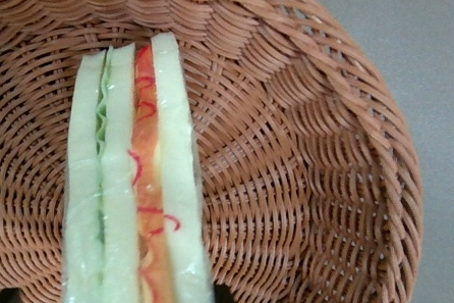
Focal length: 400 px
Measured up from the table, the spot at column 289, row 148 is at 0.6 inches.
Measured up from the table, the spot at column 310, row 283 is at 0.9 inches.
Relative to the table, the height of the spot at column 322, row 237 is 0.9 inches.
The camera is 8.6 inches above the table.
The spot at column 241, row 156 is 0.7 inches above the table.
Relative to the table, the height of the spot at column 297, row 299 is 0.9 inches.
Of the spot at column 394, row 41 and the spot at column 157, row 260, the spot at column 157, row 260 is higher.
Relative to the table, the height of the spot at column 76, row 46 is 0.6 inches.
